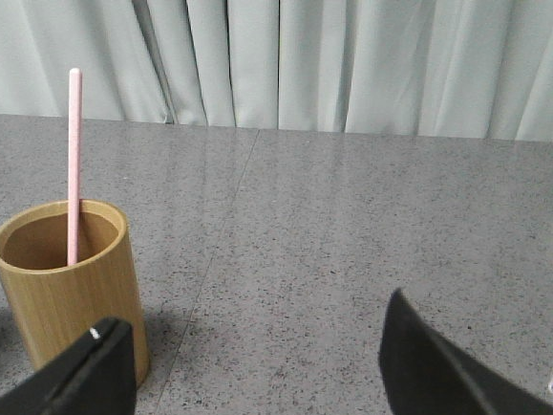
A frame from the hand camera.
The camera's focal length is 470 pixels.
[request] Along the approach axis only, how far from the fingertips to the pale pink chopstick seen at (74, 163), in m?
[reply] 0.206 m in the pointing direction.
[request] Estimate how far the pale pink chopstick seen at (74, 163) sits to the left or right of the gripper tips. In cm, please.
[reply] For the pale pink chopstick seen at (74, 163): 11.8 cm left.
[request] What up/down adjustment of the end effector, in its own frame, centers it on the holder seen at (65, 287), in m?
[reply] The gripper's vertical error to the holder seen at (65, 287), expressed in its own frame, is 0.063 m down.
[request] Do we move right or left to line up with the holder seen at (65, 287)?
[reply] Left, no doubt.
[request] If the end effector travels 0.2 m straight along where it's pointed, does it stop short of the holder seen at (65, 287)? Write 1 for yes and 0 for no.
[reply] 0
